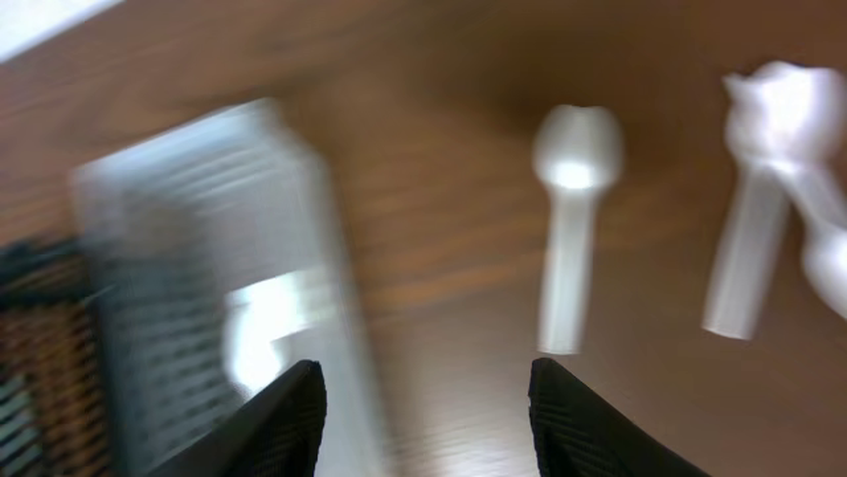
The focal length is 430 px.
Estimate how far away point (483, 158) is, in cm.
30.4
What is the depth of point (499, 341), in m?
0.292
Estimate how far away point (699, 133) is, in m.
0.276
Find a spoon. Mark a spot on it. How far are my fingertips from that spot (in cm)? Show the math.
Where the fingertips would meet: at (418, 394), depth: about 9.5 cm
Spoon: at (577, 143), depth: about 29.1 cm
Ahead = object depth - fingertip depth = 29.1 - 9.5 = 19.6 cm
Right of the fingertips: about 10.8 cm
Down from the fingertips: about -9.8 cm
Total distance = sqrt(ahead^2 + right^2 + down^2) = sqrt(19.6^2 + 10.8^2 + (-9.8)^2) = 24.4 cm
